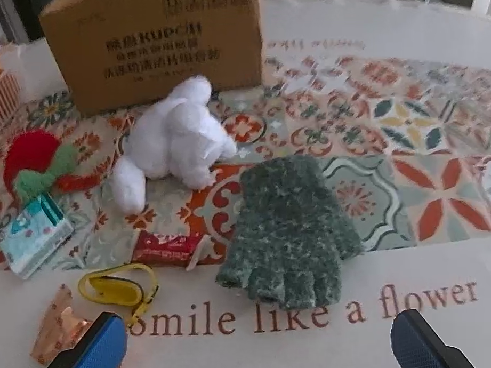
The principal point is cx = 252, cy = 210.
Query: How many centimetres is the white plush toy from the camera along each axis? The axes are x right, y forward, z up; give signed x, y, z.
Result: (-6.5, 25.7, 6.5)
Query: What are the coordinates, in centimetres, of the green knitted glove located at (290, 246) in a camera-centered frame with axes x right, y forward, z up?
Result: (2.1, 21.6, -1.8)
